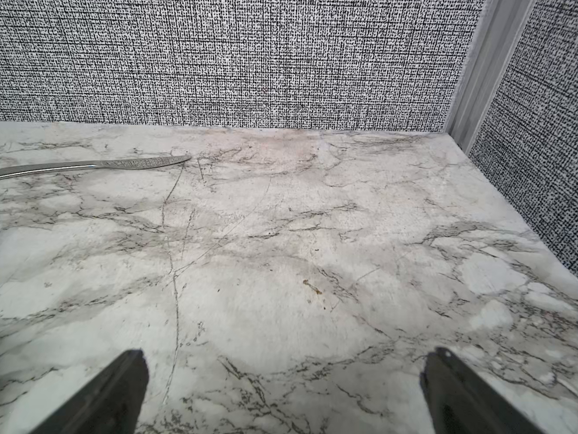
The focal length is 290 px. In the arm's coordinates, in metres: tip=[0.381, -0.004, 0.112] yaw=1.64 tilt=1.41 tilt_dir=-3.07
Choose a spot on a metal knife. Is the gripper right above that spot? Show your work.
Metal knife: at (91, 165)
Going straight down, the gripper lands: below the picture
Offset right in the picture ≈ -0.251 m
Offset up in the picture ≈ 0.281 m
Picture right, in the arm's axes = (cos(yaw), sin(yaw)) = (cos(1.64), sin(1.64)) = (-0.069, 0.998)
Picture up, in the arm's axes = (-sin(yaw), cos(yaw)) = (-0.998, -0.069)
Move = offset right × picture right + offset up × picture up = -0.251 × (-0.069, 0.998) + 0.281 × (-0.998, -0.069) = (-0.263, -0.270) m
Goal = tip + move = (0.381, -0.004) + (-0.263, -0.270) = (0.118, -0.274) m
Distance to move = √((-0.263)² + (-0.270)²) = 0.377 m
Lined up (within 0.02 m)? 0.377 ≥ 0.02, so no
